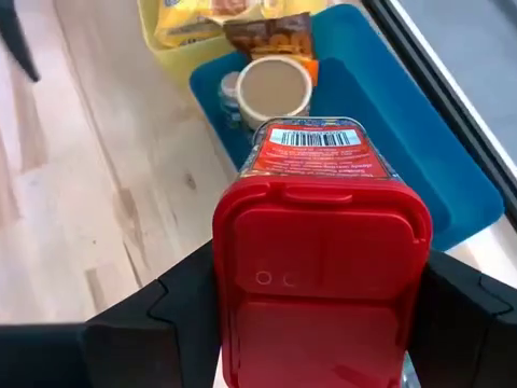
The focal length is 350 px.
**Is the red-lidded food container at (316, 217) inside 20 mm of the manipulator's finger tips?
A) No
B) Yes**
A) No

